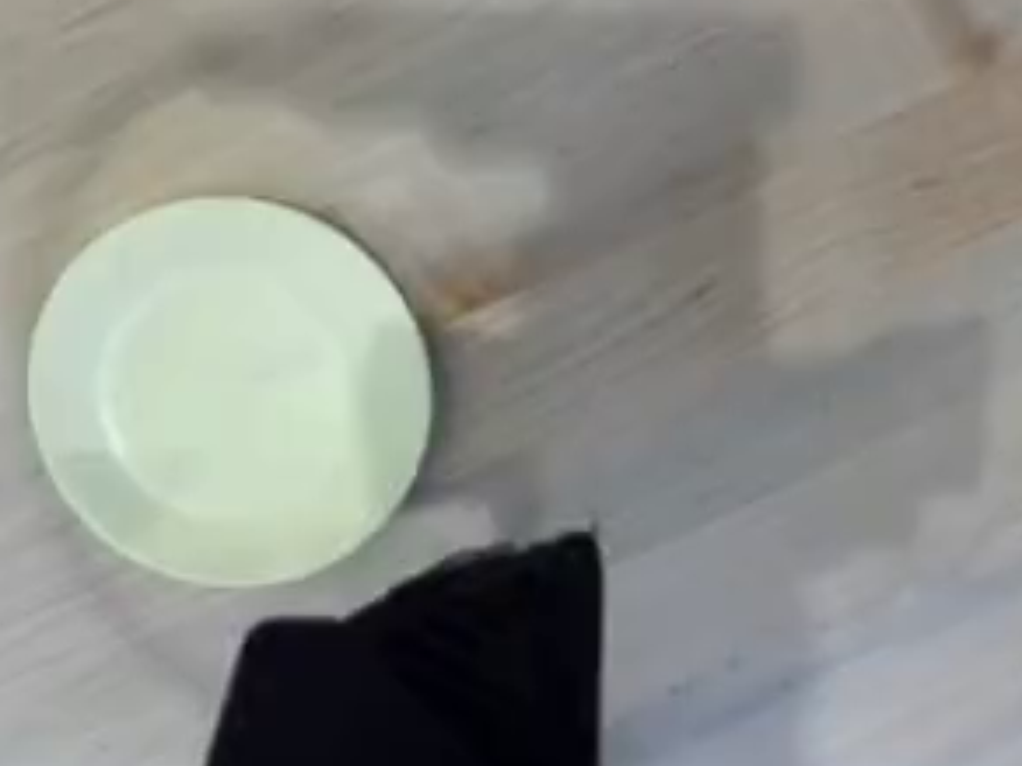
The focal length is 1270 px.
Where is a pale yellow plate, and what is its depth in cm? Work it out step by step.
Location: (232, 396)
Opposite edges: (26, 391), (432, 391)
Span in the image = 432 - 26 = 406 px
True span ~ 11.7 cm
Depth = focal length * true span / span in the image = 1270 * 11.7 / 406 = 36.6 cm
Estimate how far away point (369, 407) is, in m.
0.380
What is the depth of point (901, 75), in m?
0.385
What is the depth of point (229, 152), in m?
0.368
